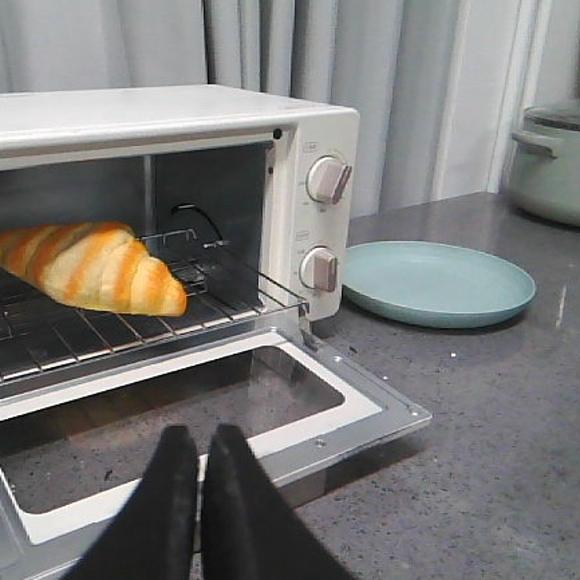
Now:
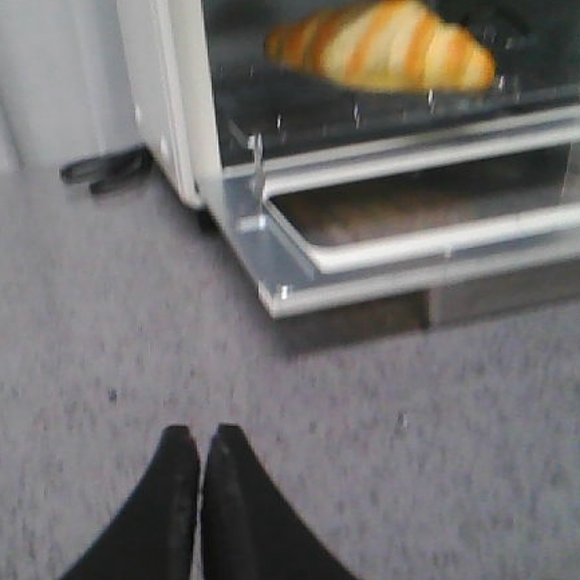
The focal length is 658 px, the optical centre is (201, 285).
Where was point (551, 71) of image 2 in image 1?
[237, 274]
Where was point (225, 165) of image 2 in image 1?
out of view
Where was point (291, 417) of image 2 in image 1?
out of view
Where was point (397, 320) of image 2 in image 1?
hidden
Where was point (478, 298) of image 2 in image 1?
hidden
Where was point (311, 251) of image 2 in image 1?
[23, 511]
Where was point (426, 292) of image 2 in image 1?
hidden
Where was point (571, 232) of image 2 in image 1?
hidden
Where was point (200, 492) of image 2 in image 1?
on the gripper
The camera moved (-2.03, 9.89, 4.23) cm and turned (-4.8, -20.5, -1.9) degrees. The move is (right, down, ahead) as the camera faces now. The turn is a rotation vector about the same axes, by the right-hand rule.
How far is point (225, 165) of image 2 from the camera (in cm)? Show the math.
Match in image 1: out of view, so can't triangulate
Depth ≈ 41.0 cm
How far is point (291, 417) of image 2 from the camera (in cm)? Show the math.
Match in image 1: out of view, so can't triangulate
Depth ≈ 25.9 cm
